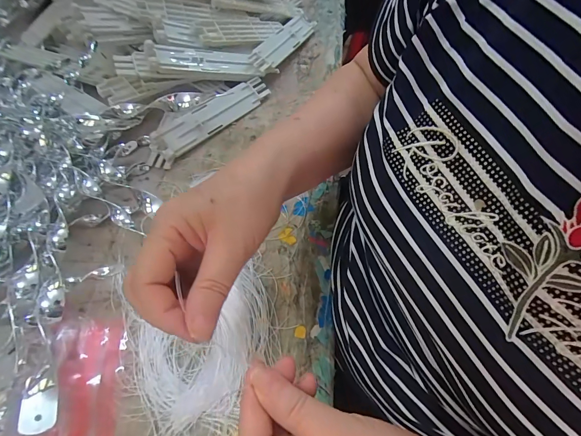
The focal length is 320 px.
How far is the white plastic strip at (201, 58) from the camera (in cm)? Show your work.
Endpoints: (144, 54), (258, 70)
Actual size: about 15.5 cm
Size in pixels = sqrt((258 - 144)^2 + (70 - 54)^2) = 115 px
Distance from the camera = focal length * actual size / size in pixels = 320 * 15.5 / 115 = 43.1 cm
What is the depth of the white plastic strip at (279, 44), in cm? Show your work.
Endpoints: (257, 69), (314, 22)
Actual size: about 11.6 cm
Size in pixels = sqrt((314 - 257)^2 + (69 - 22)^2) = 74 px
Distance from the camera = focal length * actual size / size in pixels = 320 * 11.6 / 74 = 50.2 cm
